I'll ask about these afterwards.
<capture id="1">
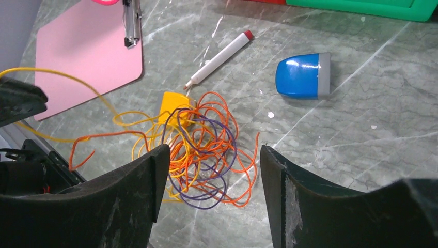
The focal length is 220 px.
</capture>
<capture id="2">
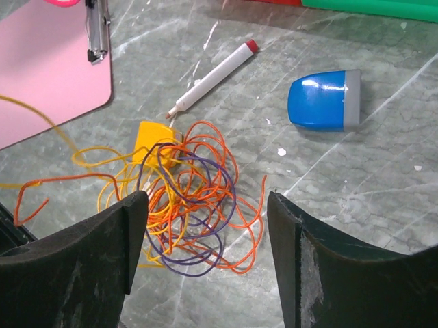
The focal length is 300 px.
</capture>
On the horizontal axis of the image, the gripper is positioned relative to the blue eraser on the left.
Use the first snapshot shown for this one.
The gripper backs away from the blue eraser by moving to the left.
